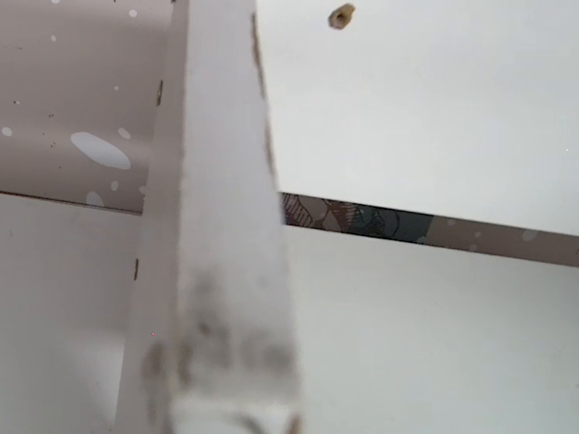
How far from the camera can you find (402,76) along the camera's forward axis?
0.542 ft

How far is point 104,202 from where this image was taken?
53.0cm

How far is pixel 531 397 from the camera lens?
213 mm

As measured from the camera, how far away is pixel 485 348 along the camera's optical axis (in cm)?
22.1

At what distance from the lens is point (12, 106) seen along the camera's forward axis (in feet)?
1.45

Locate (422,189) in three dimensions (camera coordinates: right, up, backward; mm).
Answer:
(43, 9, -198)

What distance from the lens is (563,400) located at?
21.7cm

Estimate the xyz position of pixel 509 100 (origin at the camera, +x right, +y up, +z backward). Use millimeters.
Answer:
(62, 33, -178)

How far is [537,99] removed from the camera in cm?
18.0

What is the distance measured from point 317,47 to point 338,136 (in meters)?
0.03

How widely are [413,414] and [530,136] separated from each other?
9.3 cm

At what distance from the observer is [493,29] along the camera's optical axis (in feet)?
0.53

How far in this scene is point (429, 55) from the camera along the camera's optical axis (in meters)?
0.16

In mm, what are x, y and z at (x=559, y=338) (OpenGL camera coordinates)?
(99, -44, -236)

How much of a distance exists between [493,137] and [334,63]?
6.0cm
